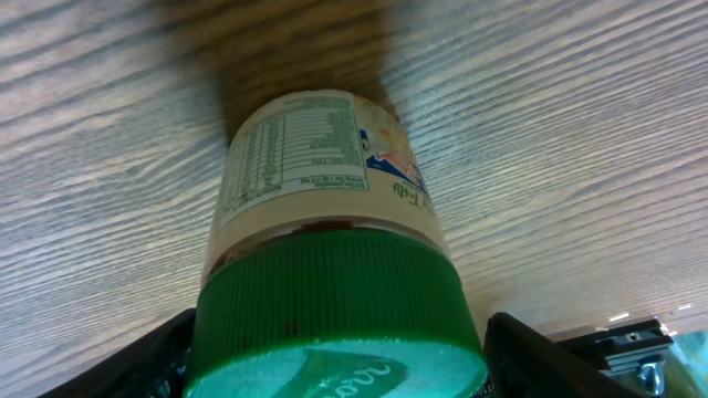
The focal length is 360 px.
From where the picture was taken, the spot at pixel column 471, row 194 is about 0.161 metres away.
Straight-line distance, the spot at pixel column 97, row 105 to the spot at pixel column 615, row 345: 0.376 metres.
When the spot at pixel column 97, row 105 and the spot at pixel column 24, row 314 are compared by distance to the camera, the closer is the spot at pixel column 97, row 105.
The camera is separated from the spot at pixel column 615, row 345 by 0.289 metres.
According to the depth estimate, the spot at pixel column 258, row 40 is 0.104 metres from the camera.
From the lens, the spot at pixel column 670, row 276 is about 0.239 metres away.
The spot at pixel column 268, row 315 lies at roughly 0.063 metres from the camera.
